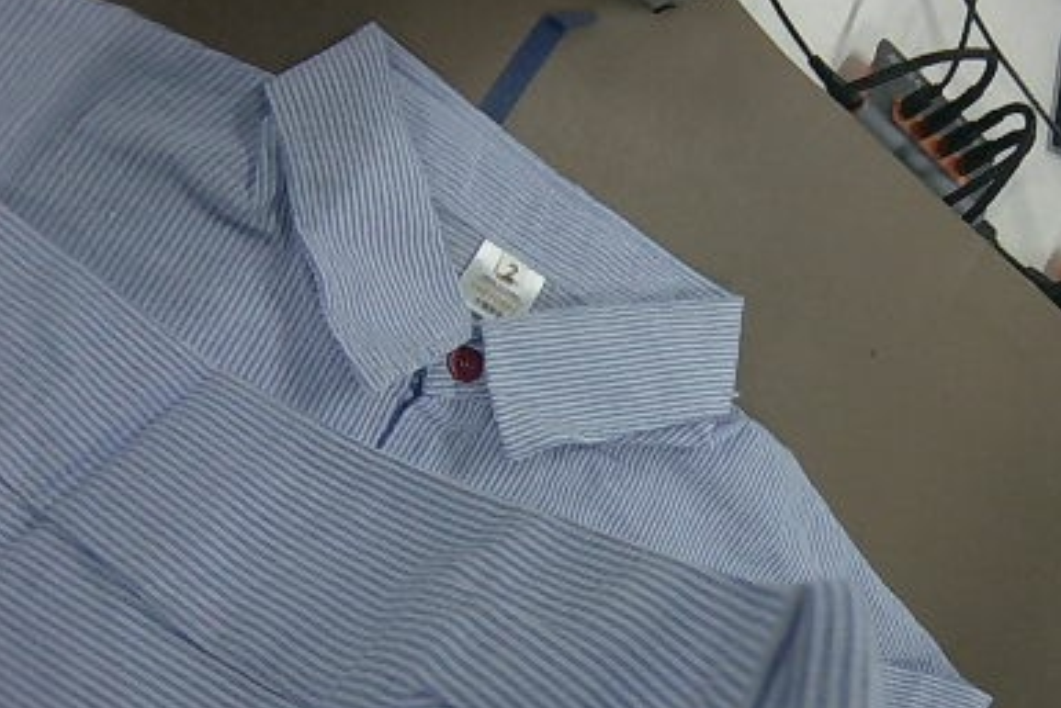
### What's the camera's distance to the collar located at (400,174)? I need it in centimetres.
The z-distance from the camera to the collar located at (400,174) is 41.4 centimetres.

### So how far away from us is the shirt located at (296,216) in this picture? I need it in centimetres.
The range from the camera to the shirt located at (296,216) is 39.6 centimetres.

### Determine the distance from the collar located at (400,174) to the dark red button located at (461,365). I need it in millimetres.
The actual distance between the collar located at (400,174) and the dark red button located at (461,365) is close to 65 millimetres.

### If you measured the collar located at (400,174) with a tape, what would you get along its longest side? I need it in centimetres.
Based on the photo, the length of the collar located at (400,174) is estimated at 16.1 centimetres.

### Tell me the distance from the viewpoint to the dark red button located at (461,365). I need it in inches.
From the lens, the dark red button located at (461,365) is about 17.0 inches away.

